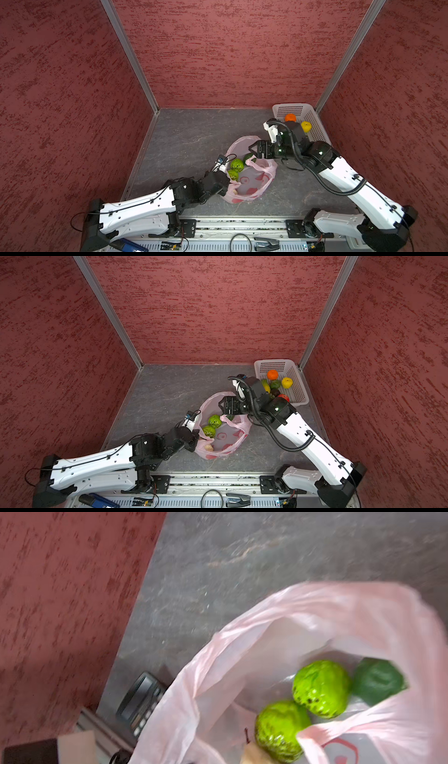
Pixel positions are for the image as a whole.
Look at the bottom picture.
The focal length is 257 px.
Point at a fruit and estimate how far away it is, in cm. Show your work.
Pixel: (320, 688)
Edge pixels: (297, 674), (348, 699)
Size in pixels = sqrt((348 - 297)**2 + (699 - 674)**2) = 57 px
Physical size ~ 7.0 cm
Distance from the camera = focal length * physical size / size in pixels = 257 * 7.0 / 57 = 31.6 cm
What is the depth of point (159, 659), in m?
0.574
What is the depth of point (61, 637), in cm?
60.9
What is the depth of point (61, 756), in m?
0.155
